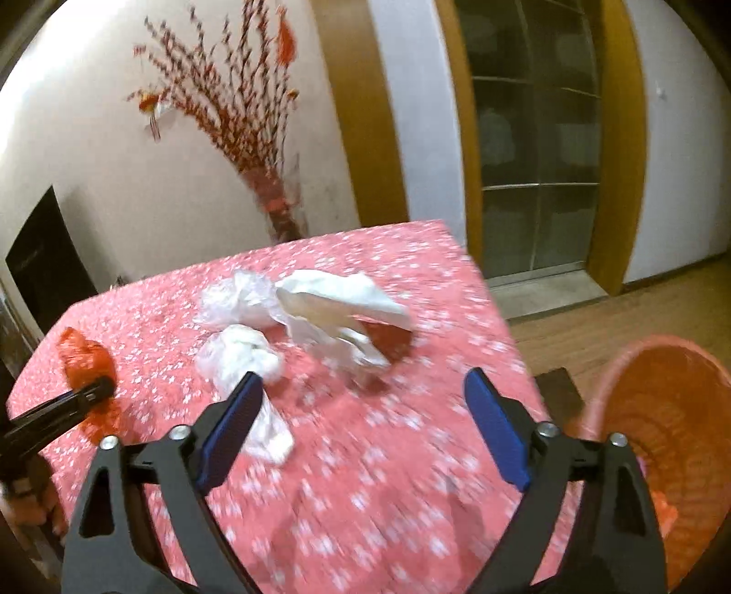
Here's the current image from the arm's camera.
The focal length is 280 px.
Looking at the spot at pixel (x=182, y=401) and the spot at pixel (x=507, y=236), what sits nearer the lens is the spot at pixel (x=182, y=401).
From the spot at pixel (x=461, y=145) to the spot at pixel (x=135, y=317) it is 952 millimeters.
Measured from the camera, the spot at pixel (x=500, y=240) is 1278 millimeters away.
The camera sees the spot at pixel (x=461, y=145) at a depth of 753 millimeters.
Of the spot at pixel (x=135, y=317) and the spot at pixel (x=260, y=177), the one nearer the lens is the spot at pixel (x=135, y=317).
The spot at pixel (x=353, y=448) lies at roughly 172 millimeters from the camera.
